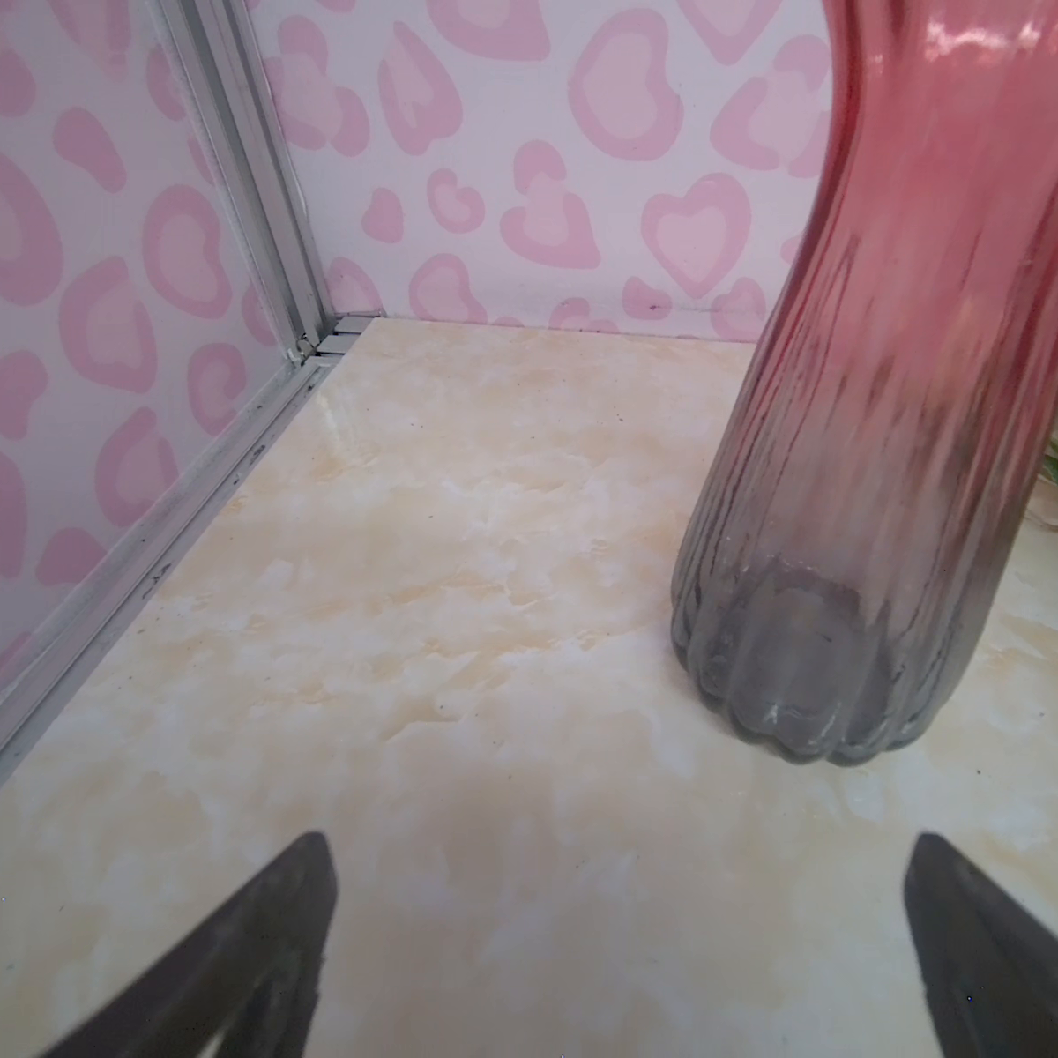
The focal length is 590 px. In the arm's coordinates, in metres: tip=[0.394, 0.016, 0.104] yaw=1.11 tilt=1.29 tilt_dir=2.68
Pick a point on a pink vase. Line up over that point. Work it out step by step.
Pink vase: at (889, 413)
Where the gripper would land: (601, 1015)
Error right in the picture: about 0.060 m
Error up in the picture: about 0.075 m
Picture right, in the arm's axes = (cos(yaw), sin(yaw)) = (cos(1.11), sin(1.11)) = (0.445, 0.896)
Picture up, in the arm's axes = (-sin(yaw), cos(yaw)) = (-0.896, 0.445)
Move = error right * picture right + error up * picture up = 0.060 * (0.445, 0.896) + 0.075 * (-0.896, 0.445) = (-0.040, 0.087) m
New position = tip + move = (0.394, 0.016) + (-0.040, 0.087) = (0.354, 0.103) m
Distance to move = sqrt((-0.040)^2 + 0.087^2) = 0.096 m
Already lined up (within 0.02 m)? 0.096 >= 0.02, so no
